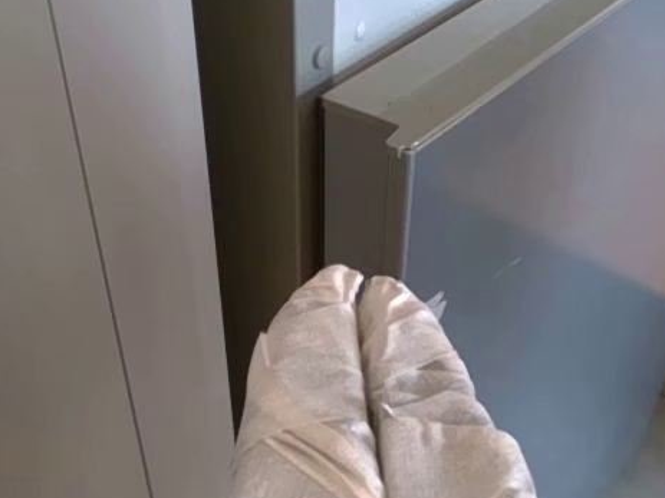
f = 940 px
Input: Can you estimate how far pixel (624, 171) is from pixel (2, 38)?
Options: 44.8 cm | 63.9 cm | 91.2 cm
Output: 44.8 cm
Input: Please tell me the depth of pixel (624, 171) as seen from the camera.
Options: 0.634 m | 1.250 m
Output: 0.634 m
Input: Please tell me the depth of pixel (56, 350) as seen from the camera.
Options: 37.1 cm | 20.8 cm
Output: 37.1 cm
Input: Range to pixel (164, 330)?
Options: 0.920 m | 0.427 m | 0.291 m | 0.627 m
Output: 0.427 m
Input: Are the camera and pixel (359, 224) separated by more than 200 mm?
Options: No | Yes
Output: Yes
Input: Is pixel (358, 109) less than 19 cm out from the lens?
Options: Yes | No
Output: No
